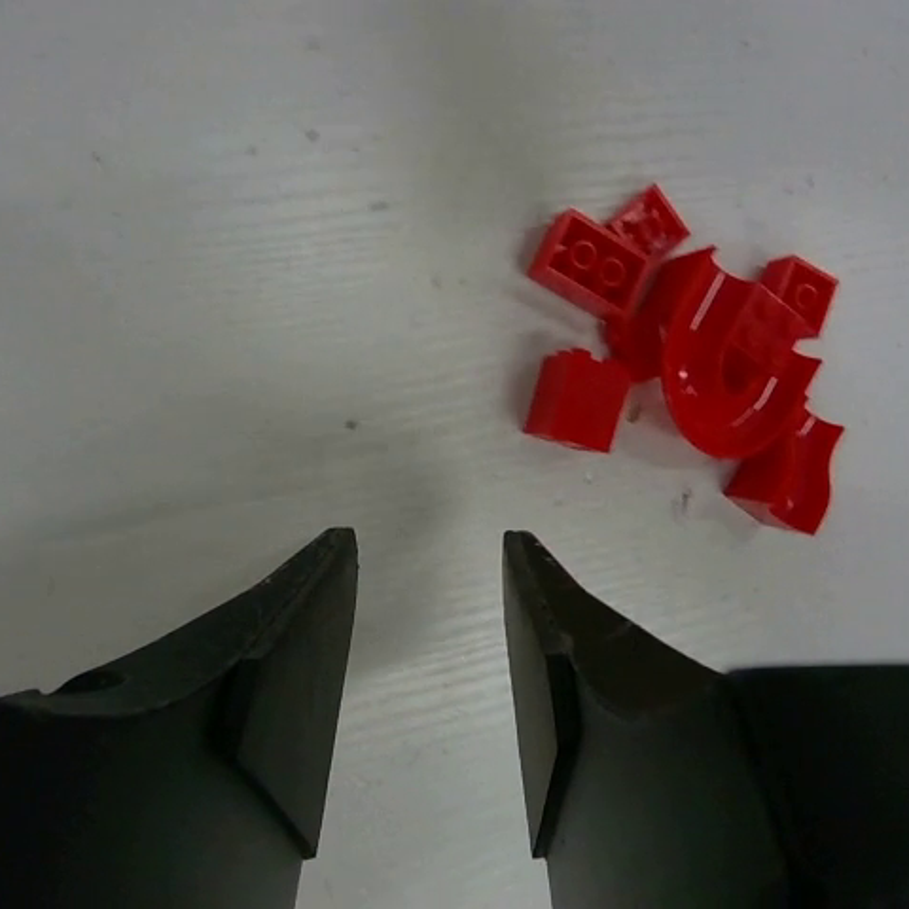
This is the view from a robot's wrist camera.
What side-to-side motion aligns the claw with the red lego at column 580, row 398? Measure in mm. 31 mm right
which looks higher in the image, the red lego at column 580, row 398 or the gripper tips the red lego at column 580, row 398
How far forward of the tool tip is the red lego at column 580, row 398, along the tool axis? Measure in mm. 33 mm
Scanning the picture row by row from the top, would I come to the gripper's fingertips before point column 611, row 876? yes
